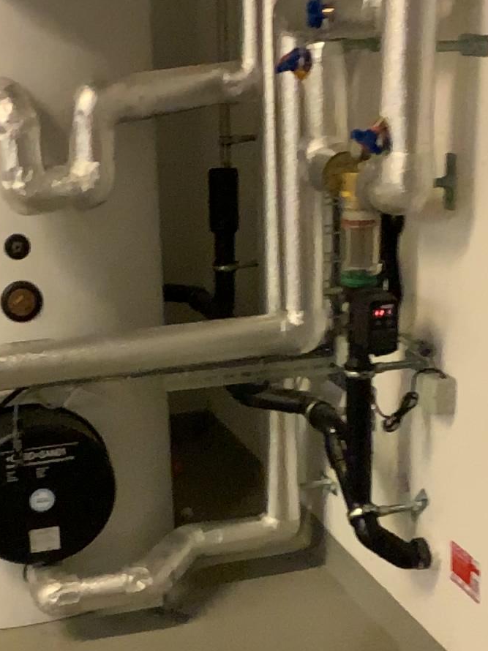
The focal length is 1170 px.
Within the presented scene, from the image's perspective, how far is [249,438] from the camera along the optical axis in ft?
13.5

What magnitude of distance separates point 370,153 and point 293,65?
53 centimetres

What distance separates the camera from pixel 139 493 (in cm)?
325

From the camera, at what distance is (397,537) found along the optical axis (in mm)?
2933

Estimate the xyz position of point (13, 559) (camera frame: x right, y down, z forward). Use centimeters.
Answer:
(-60, 61, 299)

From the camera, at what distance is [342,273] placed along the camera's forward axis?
2.63 metres

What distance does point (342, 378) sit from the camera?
305 centimetres

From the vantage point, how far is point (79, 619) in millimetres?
3095

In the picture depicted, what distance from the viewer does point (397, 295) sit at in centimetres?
257

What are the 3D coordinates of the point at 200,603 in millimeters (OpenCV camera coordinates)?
(-122, 771, 3224)

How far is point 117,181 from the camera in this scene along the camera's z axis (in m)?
3.00

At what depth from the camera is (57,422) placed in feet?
9.66

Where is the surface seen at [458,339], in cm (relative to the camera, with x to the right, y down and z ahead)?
(46, 3, 255)
